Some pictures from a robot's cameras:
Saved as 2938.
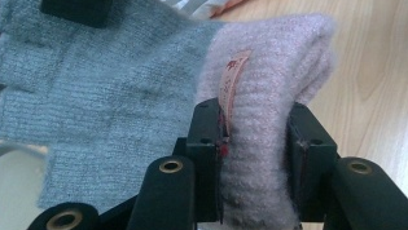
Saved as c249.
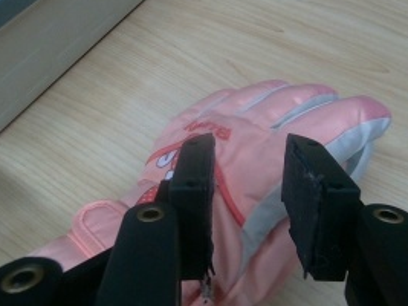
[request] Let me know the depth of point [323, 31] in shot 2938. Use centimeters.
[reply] 11.1 cm.
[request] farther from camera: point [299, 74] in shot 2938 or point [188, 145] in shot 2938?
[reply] Point [299, 74] in shot 2938.
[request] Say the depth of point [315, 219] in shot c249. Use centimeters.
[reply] 7.6 cm.
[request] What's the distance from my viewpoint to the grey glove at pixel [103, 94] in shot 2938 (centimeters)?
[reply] 12.1 cm.
